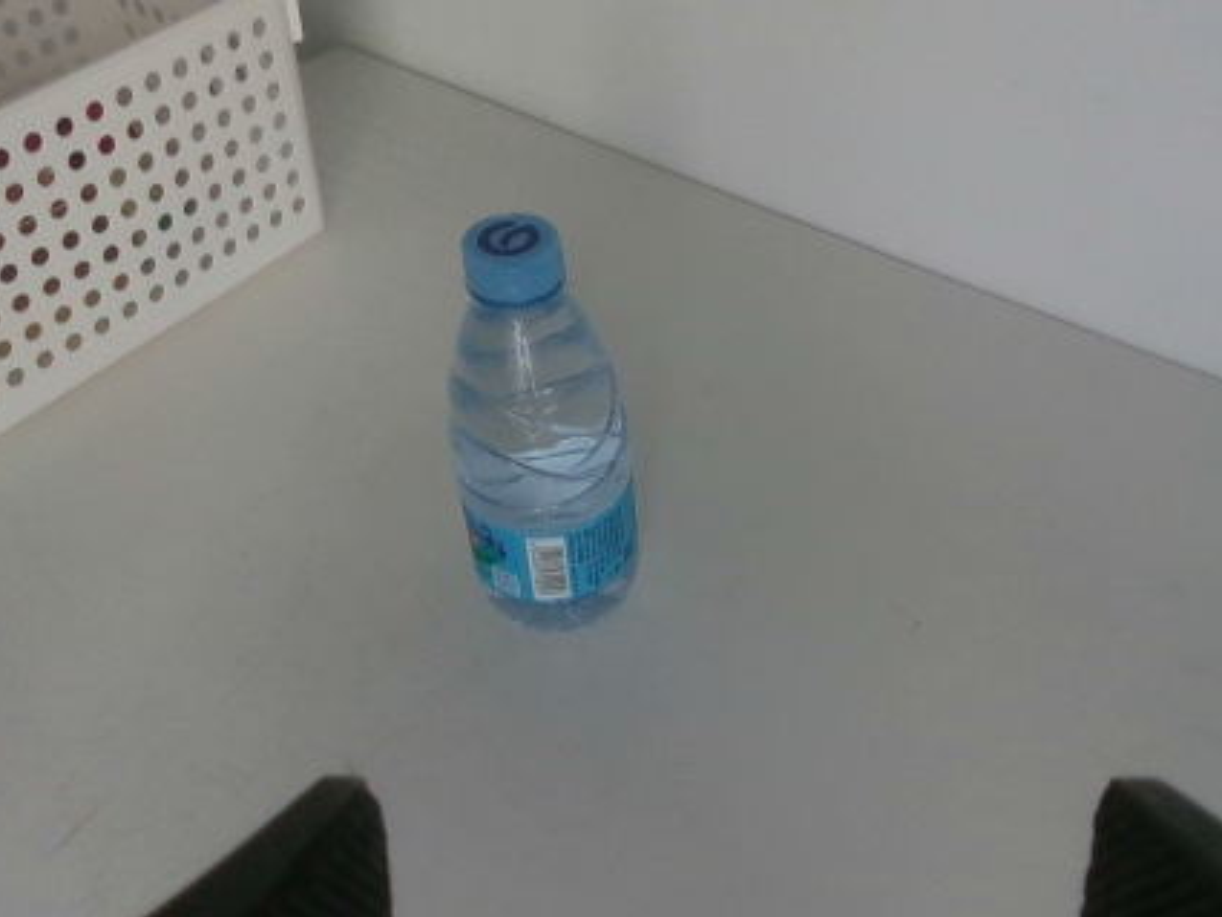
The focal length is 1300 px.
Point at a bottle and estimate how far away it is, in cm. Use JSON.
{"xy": [536, 392], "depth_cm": 43.1}
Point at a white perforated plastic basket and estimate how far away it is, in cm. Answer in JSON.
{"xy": [35, 162], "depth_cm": 54.3}
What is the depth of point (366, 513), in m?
0.57
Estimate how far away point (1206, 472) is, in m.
0.58
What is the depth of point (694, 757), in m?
0.48
